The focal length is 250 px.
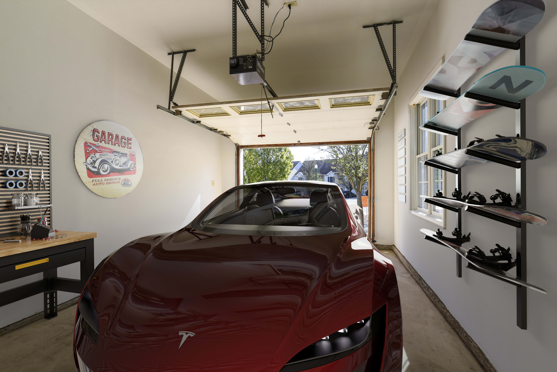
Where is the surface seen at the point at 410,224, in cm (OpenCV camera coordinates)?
(205, 59, 396)

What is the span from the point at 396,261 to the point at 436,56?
328 centimetres

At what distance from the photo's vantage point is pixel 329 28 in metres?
3.38

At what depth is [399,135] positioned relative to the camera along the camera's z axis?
470cm

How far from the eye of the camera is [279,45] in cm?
379

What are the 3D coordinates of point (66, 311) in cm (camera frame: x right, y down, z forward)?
(-220, 130, 263)

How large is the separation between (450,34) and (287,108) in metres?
2.23

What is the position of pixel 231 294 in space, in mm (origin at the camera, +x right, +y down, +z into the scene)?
(-174, 400, 934)

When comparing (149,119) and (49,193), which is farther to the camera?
(149,119)

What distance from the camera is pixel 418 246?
3.41 m

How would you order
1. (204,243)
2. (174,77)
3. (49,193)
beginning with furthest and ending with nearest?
(174,77)
(49,193)
(204,243)

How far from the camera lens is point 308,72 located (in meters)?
4.66

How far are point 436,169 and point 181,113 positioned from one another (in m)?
3.79

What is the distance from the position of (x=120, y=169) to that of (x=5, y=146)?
4.05 ft

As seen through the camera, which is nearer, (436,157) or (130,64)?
(436,157)

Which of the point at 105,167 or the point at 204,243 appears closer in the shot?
the point at 204,243

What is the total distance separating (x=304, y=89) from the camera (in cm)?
539

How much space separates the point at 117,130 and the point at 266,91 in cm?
241

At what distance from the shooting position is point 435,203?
7.00ft

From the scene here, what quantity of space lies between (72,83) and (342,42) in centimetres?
349

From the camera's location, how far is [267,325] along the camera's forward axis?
0.82 m

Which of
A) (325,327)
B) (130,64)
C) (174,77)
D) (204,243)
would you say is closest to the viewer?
(325,327)

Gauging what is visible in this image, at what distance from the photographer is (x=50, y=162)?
259 cm
